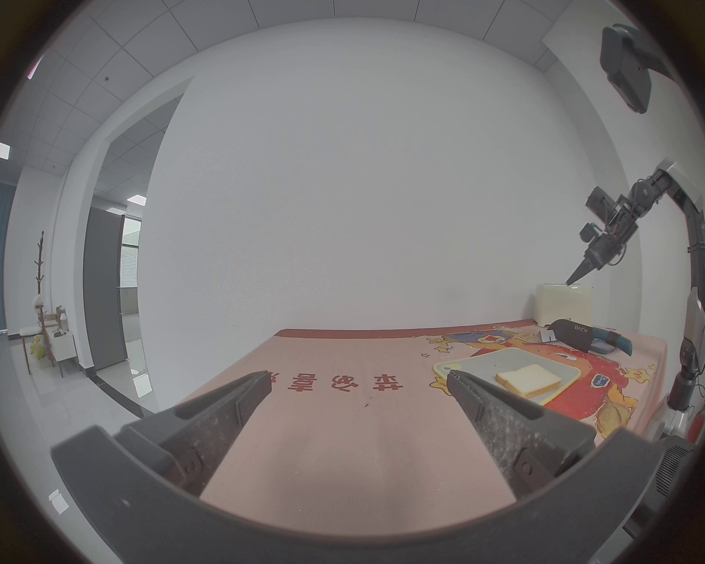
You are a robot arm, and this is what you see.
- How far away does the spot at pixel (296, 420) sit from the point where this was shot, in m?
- approximately 0.202 m
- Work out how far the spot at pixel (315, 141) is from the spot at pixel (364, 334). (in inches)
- approximately 29.2 in
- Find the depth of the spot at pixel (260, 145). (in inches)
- approximately 25.0 in
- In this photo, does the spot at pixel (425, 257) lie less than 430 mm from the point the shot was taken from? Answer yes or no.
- no
